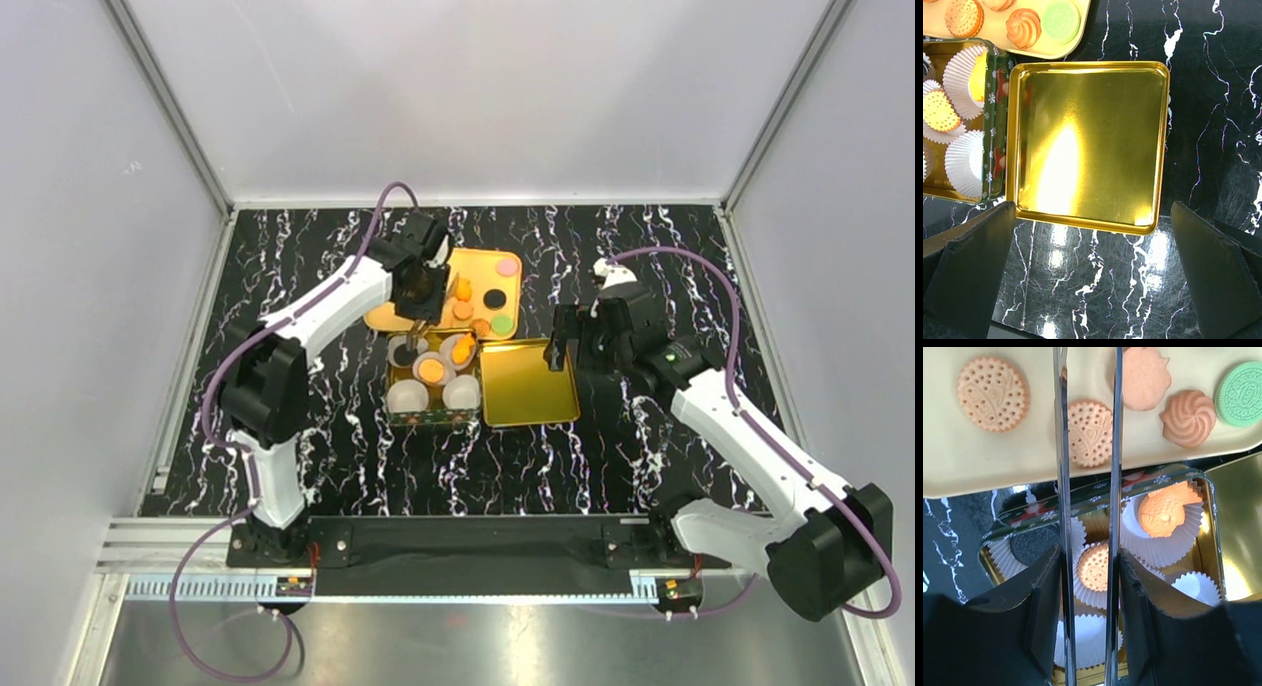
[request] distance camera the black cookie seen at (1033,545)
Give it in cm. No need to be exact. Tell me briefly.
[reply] The black cookie seen at (1033,545) sits about 23 cm away.
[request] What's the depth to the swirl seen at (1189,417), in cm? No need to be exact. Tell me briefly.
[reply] Approximately 20 cm.
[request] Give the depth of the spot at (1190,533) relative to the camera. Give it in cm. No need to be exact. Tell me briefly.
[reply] Approximately 22 cm.
